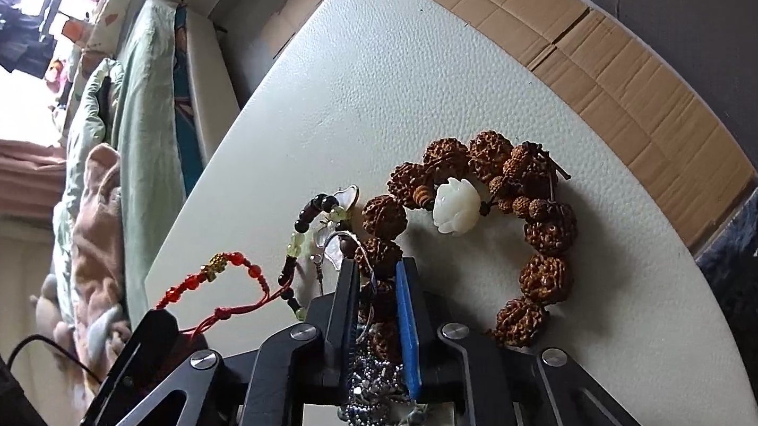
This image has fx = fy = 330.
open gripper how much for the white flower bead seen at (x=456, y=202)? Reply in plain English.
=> Probably around 0.015 metres.
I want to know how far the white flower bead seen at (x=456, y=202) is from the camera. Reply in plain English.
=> The white flower bead seen at (x=456, y=202) sits about 0.104 metres away.
